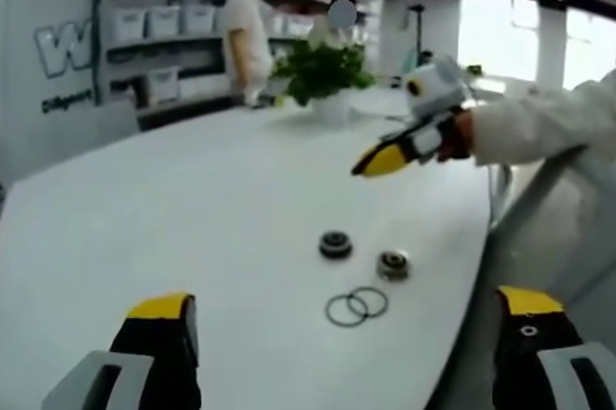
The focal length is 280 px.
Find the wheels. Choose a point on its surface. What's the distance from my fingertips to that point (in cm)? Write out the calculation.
Where the fingertips would meet: at (347, 296), depth ≈ 11.6 cm
Wheels: at (334, 245), depth ≈ 34.7 cm
Ahead = object depth − fingertip depth = 34.7 − 11.6 = 23.1 cm
Right of the fingertips ≈ -1.0 cm
Down from the fingertips ≈ 4.2 cm
Straight-line distance = √(ahead² + right² + down²) = √(23.1² + (-1.0)² + 4.2²) = 23.5 cm
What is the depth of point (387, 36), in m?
5.126
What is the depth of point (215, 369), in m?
0.185
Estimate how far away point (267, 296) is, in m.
0.281
